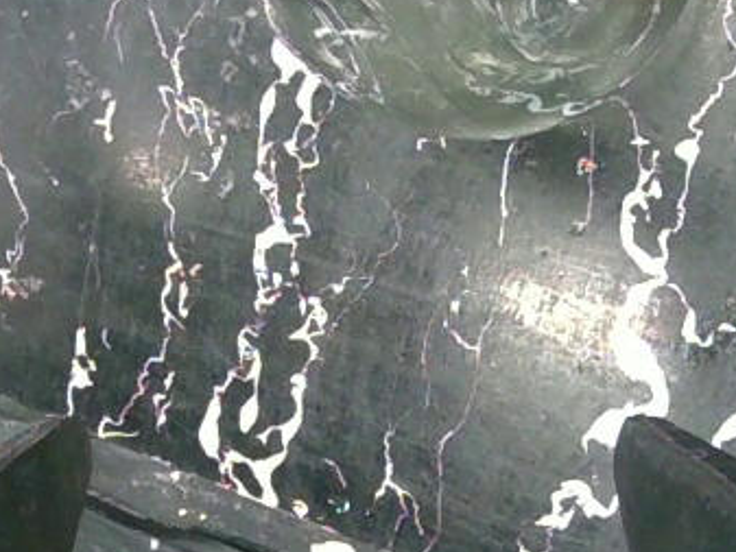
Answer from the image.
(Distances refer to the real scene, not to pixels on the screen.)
The segment joining the spot at [306, 153] and the spot at [236, 164] has a length of 0.029m.
Seen from the camera, the spot at [306, 153] lies at a depth of 0.345m.
The 3D distance between the spot at [601, 546] and the spot at [140, 276] comes to 0.204m.
In this image, the depth of the spot at [140, 276] is roughly 0.378m.
The real-world distance between the spot at [302, 382] and the spot at [153, 415] is approximately 0.070m.
In the comparison between the spot at [38, 507] and the spot at [302, 382], the closer to the camera is the spot at [38, 507].
The depth of the spot at [153, 415] is 0.388m.
